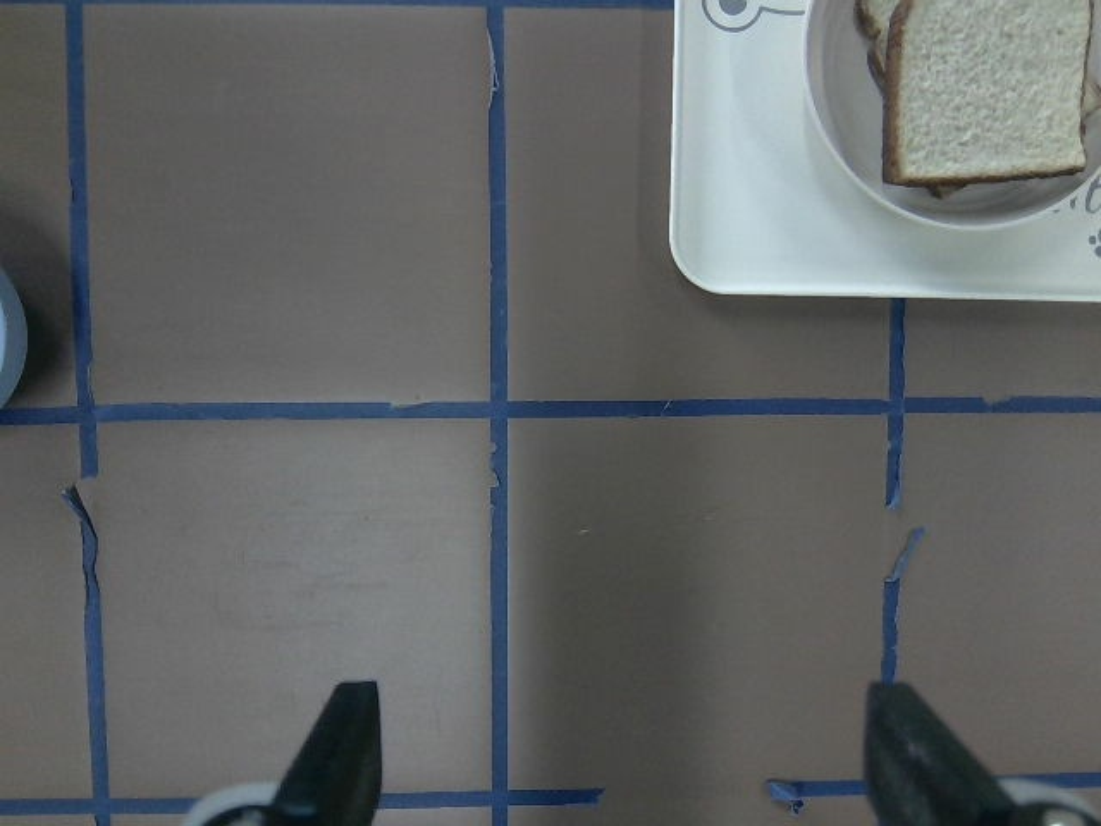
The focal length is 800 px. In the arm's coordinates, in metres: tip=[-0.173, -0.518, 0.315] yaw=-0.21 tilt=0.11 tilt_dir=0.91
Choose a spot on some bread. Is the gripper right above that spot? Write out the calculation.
Bread: pixel (984, 73)
Spot straight below the gripper: (555, 505)
Error right in the picture ~ 0.242 m
Error up in the picture ~ 0.241 m
Picture right, in the arm's axes = (cos(yaw), sin(yaw)) = (cos(-0.21), sin(-0.21)) = (0.978, -0.208)
Picture up, in the arm's axes = (-sin(yaw), cos(yaw)) = (0.208, 0.978)
Move = error right * picture right + error up * picture up = 0.242 * (0.978, -0.208) + 0.241 * (0.208, 0.978) = (0.287, 0.185) m
Goal = tip + move = (-0.173, -0.518) + (0.287, 0.185) = (0.114, -0.333) m
Distance to move = sqrt(0.287**2 + 0.185**2) = 0.341 m
Lined up (within 0.02 m)? 0.341 >= 0.02, so no
